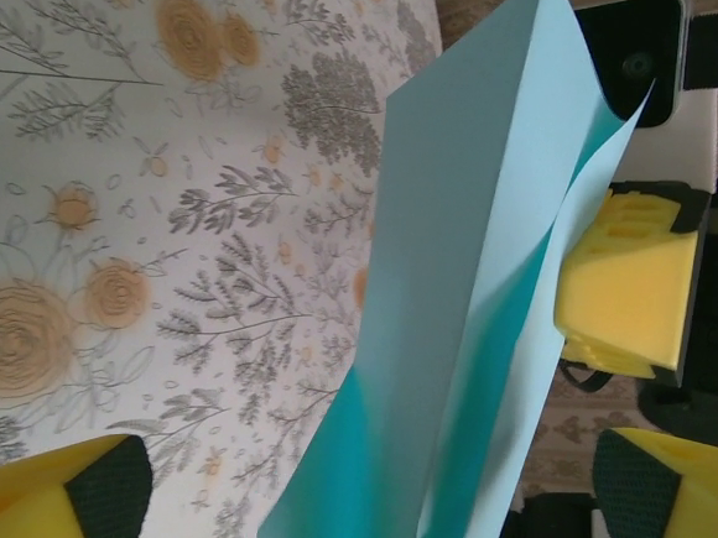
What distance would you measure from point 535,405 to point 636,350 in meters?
0.028

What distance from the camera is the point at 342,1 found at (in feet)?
1.348

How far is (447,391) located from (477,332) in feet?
0.041

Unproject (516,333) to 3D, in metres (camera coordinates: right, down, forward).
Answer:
(0.031, 0.013, 0.094)

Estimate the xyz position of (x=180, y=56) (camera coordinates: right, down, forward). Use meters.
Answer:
(-0.091, -0.108, 0.245)

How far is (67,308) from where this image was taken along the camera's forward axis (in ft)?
0.602

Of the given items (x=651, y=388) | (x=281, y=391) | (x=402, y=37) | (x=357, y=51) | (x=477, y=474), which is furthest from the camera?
(x=402, y=37)

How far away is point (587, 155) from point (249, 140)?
0.715 feet

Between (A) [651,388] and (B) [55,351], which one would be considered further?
(A) [651,388]

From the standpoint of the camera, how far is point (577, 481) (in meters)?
0.748

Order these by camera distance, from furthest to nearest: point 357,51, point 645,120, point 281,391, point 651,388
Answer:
1. point 357,51
2. point 281,391
3. point 651,388
4. point 645,120

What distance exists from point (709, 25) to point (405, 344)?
0.141 meters

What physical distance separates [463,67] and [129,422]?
0.619 ft

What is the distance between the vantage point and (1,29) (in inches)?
6.84

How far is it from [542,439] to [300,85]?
2.210ft

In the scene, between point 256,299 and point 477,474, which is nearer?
point 477,474

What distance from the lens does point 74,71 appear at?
7.70 inches

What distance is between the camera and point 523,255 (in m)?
0.093

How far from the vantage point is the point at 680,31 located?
0.486ft

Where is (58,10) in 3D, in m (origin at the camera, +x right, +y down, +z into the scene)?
(-0.120, -0.103, 0.192)

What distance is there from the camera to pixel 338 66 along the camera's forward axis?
15.47 inches

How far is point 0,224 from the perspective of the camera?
0.166 metres

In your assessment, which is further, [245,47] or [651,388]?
[245,47]
